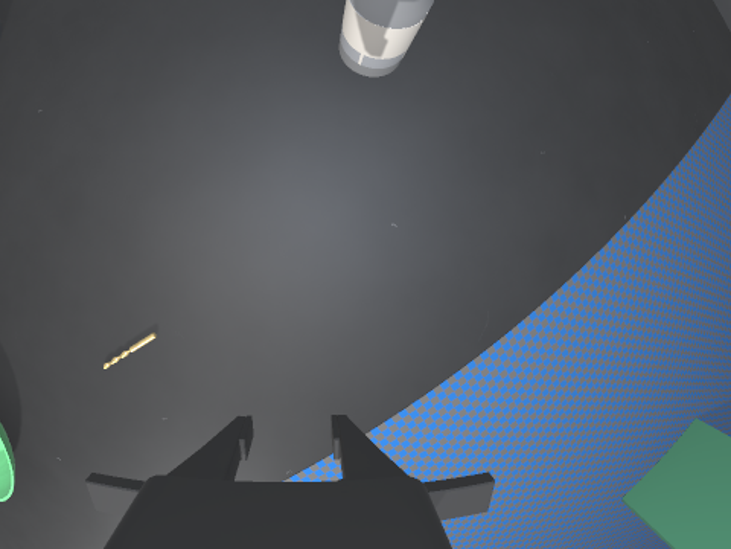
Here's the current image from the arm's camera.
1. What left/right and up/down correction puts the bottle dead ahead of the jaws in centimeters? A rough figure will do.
Right by 5 cm, then up by 19 cm
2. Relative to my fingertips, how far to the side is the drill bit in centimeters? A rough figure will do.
Left by 12 cm
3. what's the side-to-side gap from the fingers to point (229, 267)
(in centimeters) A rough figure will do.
Left by 5 cm
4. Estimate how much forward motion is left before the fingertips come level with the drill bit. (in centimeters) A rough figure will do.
11 cm
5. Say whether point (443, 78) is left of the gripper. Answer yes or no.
No
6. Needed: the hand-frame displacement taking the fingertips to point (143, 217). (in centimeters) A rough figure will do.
Left by 11 cm, then up by 9 cm, then forward by 11 cm
